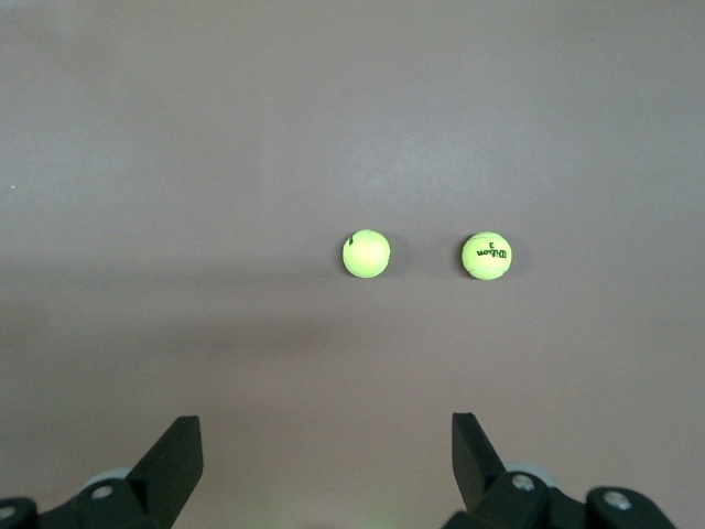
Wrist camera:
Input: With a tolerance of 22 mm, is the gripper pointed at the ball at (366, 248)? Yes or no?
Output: No
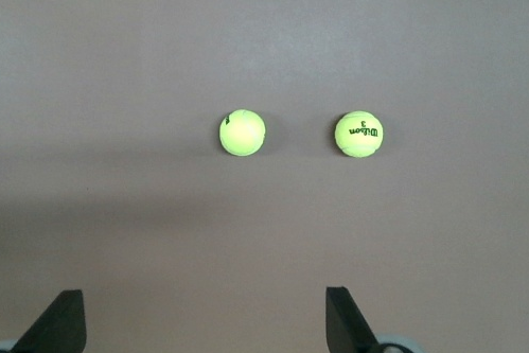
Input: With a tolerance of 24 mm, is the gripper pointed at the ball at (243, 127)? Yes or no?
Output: No
